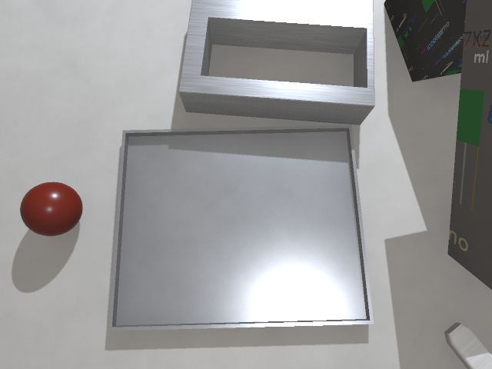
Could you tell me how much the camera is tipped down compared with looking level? Approximately 76 deg.
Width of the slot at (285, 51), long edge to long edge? Approximately 5.4 cm.
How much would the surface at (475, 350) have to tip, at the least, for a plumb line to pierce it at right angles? Approximately 0 deg.
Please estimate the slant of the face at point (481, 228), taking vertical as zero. Approximately 0 deg.
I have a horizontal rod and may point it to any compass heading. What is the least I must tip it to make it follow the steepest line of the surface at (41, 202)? Approximately 8 deg.
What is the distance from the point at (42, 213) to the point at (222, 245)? Approximately 12.6 cm.
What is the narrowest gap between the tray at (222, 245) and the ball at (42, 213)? Approximately 2.5 cm.
